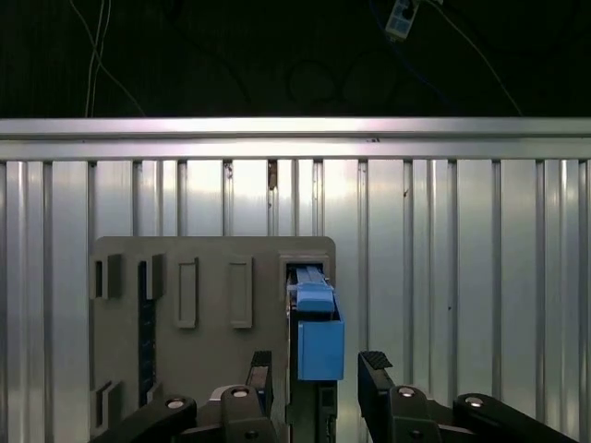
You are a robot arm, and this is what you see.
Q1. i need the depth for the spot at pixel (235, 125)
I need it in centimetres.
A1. 32.3 centimetres.

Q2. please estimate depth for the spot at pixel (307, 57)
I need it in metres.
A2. 1.130 metres.

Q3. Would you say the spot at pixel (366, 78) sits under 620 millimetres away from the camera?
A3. Nope.

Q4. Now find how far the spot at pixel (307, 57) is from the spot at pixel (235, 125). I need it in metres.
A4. 0.921 metres.

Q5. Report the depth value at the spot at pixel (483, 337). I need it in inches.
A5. 12.8 inches.

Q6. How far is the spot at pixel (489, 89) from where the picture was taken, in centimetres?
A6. 114.0 centimetres.

